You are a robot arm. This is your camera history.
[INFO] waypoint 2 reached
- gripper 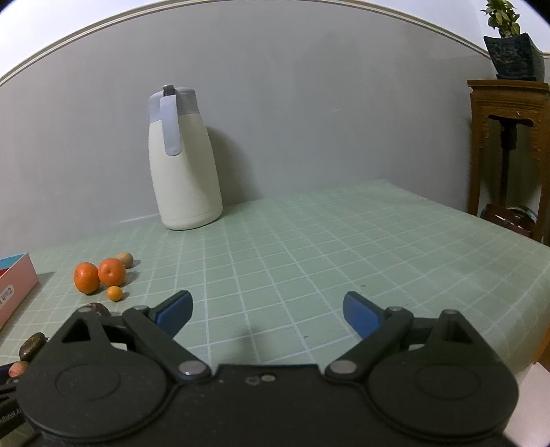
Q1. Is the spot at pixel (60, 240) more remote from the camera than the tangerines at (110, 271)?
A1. Yes

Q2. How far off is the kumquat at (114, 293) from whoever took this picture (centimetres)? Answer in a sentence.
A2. The estimated depth of the kumquat at (114, 293) from the camera is 26.4 centimetres.

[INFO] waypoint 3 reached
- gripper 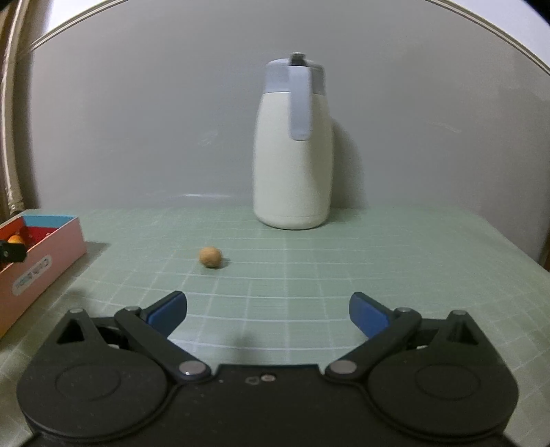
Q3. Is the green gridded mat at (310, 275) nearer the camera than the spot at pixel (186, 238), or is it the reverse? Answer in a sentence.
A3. Comparing the green gridded mat at (310, 275) and the spot at pixel (186, 238), the smaller distance from the camera belongs to the green gridded mat at (310, 275).

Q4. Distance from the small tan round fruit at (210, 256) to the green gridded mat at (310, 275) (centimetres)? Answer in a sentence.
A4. The direct distance between the green gridded mat at (310, 275) and the small tan round fruit at (210, 256) works out to 11.9 centimetres.

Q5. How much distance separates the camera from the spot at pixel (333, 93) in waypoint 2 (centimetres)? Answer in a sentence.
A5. Relative to the camera, the spot at pixel (333, 93) in waypoint 2 sits at a depth of 56.9 centimetres.

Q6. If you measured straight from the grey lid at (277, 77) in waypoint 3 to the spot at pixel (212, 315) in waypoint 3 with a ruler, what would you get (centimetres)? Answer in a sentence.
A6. A straight line from the grey lid at (277, 77) in waypoint 3 to the spot at pixel (212, 315) in waypoint 3 would be 33.4 centimetres long.

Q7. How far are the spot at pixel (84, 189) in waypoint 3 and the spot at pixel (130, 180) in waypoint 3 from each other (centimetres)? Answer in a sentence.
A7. The distance of the spot at pixel (84, 189) in waypoint 3 from the spot at pixel (130, 180) in waypoint 3 is about 16.7 centimetres.

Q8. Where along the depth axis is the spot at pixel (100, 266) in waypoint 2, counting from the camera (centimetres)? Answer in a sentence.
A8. Looking through the camera, the spot at pixel (100, 266) in waypoint 2 is about 28.9 centimetres away.

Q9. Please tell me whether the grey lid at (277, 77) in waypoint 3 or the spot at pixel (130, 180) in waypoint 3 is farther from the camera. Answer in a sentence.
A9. Between the grey lid at (277, 77) in waypoint 3 and the spot at pixel (130, 180) in waypoint 3, the greater distance from the camera belongs to the spot at pixel (130, 180) in waypoint 3.

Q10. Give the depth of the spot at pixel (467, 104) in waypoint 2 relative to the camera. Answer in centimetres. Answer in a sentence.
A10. Looking through the camera, the spot at pixel (467, 104) in waypoint 2 is about 65.6 centimetres away.

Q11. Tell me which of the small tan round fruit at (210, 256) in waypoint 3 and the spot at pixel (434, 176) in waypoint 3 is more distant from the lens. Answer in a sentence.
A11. For the small tan round fruit at (210, 256) in waypoint 3 versus the spot at pixel (434, 176) in waypoint 3, the deeper object is the spot at pixel (434, 176) in waypoint 3.

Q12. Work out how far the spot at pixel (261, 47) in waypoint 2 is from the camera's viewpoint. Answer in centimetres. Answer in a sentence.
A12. The distance from the camera to the spot at pixel (261, 47) in waypoint 2 is 49.7 centimetres.

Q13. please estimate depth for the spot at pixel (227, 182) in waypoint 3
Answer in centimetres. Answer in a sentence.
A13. The estimated depth of the spot at pixel (227, 182) in waypoint 3 from the camera is 52.4 centimetres.

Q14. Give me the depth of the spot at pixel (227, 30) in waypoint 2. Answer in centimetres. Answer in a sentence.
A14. As far as I can tell, the spot at pixel (227, 30) in waypoint 2 is 46.6 centimetres from the camera.

